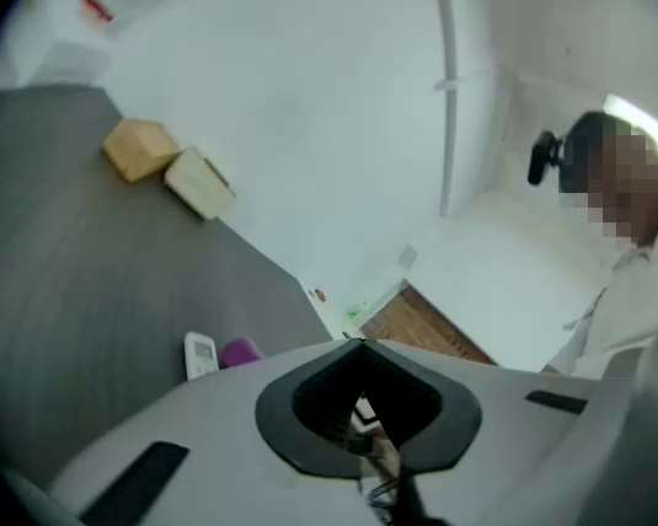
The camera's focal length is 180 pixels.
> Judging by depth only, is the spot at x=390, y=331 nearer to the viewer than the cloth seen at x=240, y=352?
No.
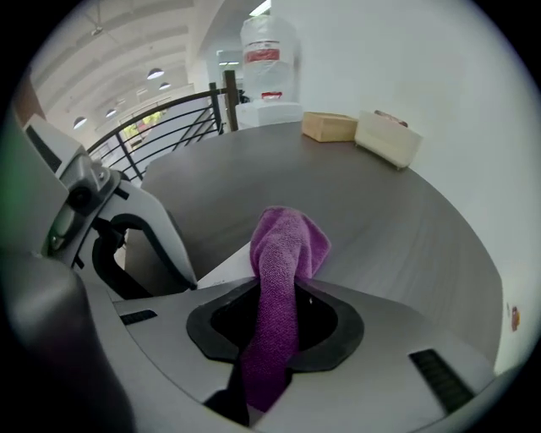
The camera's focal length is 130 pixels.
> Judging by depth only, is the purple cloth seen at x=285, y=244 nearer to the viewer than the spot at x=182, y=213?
Yes.
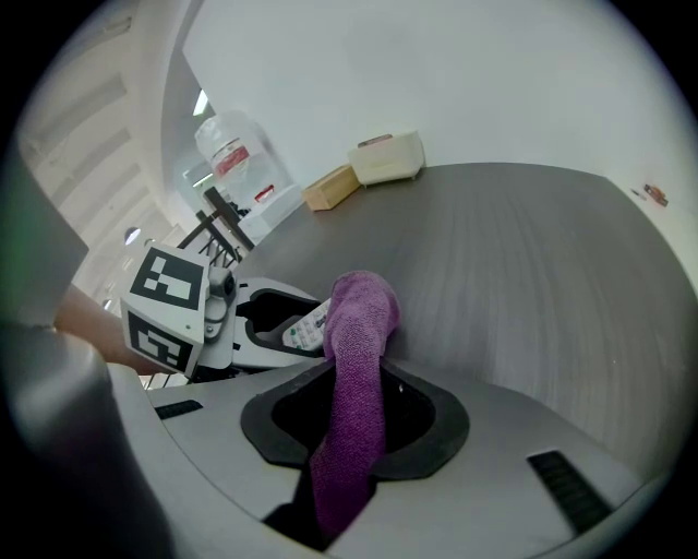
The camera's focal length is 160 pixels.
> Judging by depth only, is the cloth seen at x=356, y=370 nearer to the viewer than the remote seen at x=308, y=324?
Yes.
